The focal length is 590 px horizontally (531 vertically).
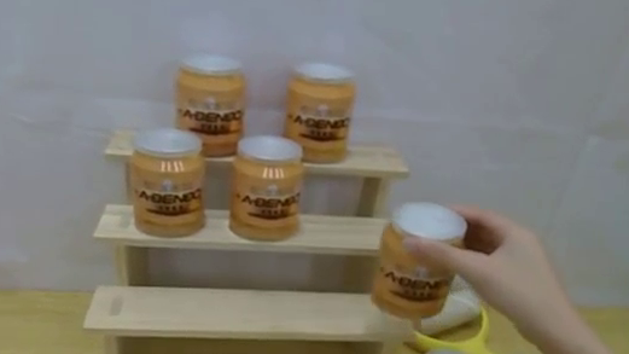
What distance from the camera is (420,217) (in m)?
0.458

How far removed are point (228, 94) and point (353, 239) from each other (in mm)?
189

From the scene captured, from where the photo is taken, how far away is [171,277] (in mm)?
706

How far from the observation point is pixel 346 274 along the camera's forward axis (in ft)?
2.429

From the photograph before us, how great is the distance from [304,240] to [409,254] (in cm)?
14.7

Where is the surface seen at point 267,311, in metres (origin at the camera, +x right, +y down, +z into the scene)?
(-0.044, 0.136, 0.531)

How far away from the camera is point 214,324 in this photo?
51.4 cm

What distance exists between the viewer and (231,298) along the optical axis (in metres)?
0.541

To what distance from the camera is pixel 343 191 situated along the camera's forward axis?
26.87 inches

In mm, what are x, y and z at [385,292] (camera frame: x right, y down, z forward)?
(58, 103, 471)

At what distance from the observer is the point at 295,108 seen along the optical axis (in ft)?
1.896

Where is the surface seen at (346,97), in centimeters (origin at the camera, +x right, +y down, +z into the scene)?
(2.9, -8.0, 57.0)

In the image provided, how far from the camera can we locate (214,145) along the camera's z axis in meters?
0.560

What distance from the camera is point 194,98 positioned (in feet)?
1.806
